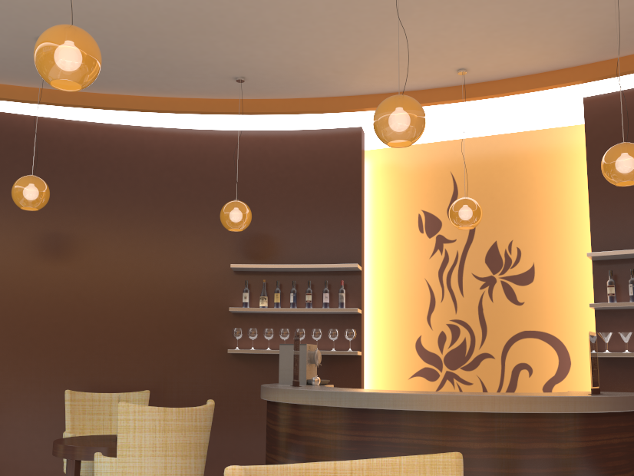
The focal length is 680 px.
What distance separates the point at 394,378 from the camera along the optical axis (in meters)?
7.51

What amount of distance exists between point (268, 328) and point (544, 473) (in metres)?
3.58

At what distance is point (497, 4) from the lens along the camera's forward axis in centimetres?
527

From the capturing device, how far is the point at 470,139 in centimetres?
766

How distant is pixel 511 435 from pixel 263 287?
3.49m

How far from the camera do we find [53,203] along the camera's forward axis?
275 inches

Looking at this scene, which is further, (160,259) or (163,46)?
(160,259)

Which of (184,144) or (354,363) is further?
(184,144)

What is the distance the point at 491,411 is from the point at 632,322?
261 cm

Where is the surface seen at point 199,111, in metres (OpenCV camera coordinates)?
(-1.22, -1.32, 7.10)

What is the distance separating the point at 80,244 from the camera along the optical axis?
7003mm

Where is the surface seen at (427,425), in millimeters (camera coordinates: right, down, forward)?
(669, 1134, 4103)

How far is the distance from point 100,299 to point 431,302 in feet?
11.6

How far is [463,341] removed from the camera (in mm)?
7296

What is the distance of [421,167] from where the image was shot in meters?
7.83

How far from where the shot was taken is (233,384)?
697cm

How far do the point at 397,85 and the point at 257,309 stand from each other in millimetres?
2626

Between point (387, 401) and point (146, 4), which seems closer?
point (387, 401)

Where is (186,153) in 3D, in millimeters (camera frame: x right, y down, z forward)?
(-1417, -922, 7399)

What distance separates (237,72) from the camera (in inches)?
256

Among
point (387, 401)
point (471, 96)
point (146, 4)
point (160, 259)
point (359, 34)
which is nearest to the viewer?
point (387, 401)

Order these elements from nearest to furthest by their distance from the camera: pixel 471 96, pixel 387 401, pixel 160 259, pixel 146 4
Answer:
pixel 387 401, pixel 146 4, pixel 471 96, pixel 160 259

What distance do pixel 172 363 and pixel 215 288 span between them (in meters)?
0.89
